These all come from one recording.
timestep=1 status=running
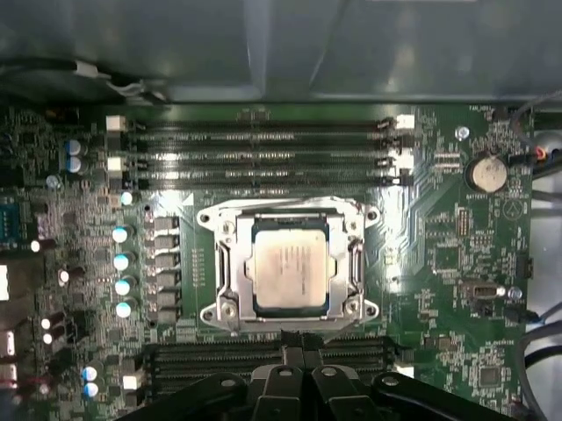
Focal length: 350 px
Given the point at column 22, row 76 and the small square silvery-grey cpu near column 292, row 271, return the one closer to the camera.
the point at column 22, row 76
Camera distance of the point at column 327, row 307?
roughly 0.199 m
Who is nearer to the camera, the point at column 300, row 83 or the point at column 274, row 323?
the point at column 300, row 83
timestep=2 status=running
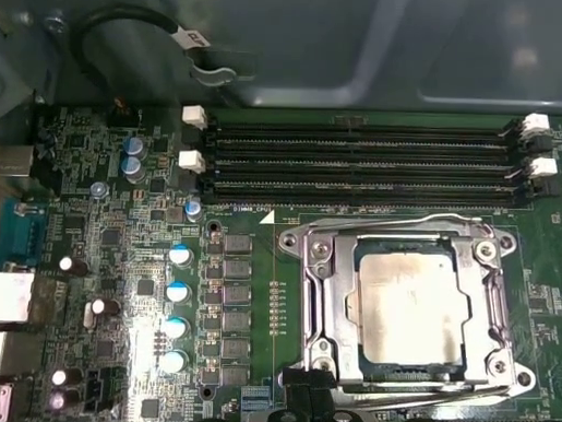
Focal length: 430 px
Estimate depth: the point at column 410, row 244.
roughly 0.186 m
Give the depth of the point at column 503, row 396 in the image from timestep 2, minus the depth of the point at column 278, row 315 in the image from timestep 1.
-0.030 m
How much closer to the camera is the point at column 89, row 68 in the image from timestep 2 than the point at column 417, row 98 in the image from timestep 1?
0.027 m
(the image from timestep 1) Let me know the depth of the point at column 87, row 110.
roughly 0.191 m
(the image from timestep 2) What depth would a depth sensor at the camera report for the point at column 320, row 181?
roughly 0.194 m
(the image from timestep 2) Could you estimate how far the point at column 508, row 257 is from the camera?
roughly 0.188 m
